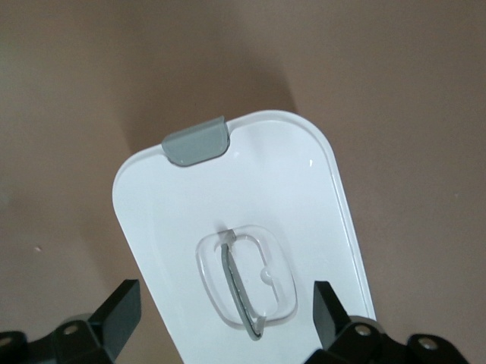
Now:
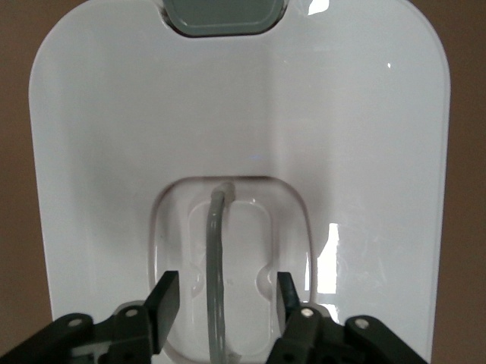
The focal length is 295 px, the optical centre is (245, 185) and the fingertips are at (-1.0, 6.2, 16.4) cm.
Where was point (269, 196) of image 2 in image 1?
[255, 232]
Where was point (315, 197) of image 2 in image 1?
[277, 229]
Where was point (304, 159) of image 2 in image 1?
[265, 212]
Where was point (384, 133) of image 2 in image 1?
[301, 189]
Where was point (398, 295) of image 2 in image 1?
[337, 267]
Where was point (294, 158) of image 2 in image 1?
[259, 213]
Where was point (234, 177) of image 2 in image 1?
[232, 228]
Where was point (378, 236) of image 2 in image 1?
[316, 240]
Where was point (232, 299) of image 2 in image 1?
[250, 289]
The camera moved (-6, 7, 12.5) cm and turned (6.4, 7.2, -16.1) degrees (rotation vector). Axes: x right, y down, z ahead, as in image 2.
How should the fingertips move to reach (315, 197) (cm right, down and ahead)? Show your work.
Same point in image 1: (277, 229)
Lens distortion: small
With the camera's turn undone = (277, 229) rotated by (-6.4, -7.2, 16.1) degrees = (222, 265)
Parallax in x = 222 - 315 = -93 px
Pixels from centre = 222 - 245 = -23 px
Depth = (focal length * move right - pixels from centre * move ahead) / parallax = (295 * (-6) - (-23) * 12.5) / (-93) = (-1770 - (-287.5)) / (-93) = -1482.5 / (-93) = 15.9 cm
Right of the camera = (x - centre x) * depth / focal length = (315 - 245) * 15.9 / 295 = 3.8 cm
Down from the camera = (y - centre y) * depth / focal length = (197 - 185) * 15.9 / 295 = 0.6 cm
Offset = (right, down, depth) - fingertips = (3.8, 0.6, 15.9) - (-1.0, 6.2, 16.4) = (4.8, -5.6, -0.5) cm
If I closed now, would that point be between the fingertips? no
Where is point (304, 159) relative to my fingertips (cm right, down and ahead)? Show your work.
Same point in image 1: (265, 212)
Lens distortion: small
With the camera's turn undone = (265, 212) rotated by (-6.4, -7.2, 16.1) degrees = (215, 245)
Parallax in x = 215 - 304 = -89 px
Pixels from centre = 215 - 245 = -30 px
Depth = (focal length * move right - pixels from centre * move ahead) / parallax = (295 * (-6) - (-30) * 12.5) / (-89) = (-1770 - (-375)) / (-89) = -1395 / (-89) = 15.7 cm
Right of the camera = (x - centre x) * depth / focal length = (304 - 245) * 15.7 / 295 = 3.1 cm
Down from the camera = (y - centre y) * depth / focal length = (159 - 185) * 15.7 / 295 = -1.4 cm
Offset = (right, down, depth) - fingertips = (3.1, -1.4, 15.7) - (-1.0, 6.2, 16.4) = (4.1, -7.6, -0.7) cm
If I closed now, would that point be between the fingertips? no
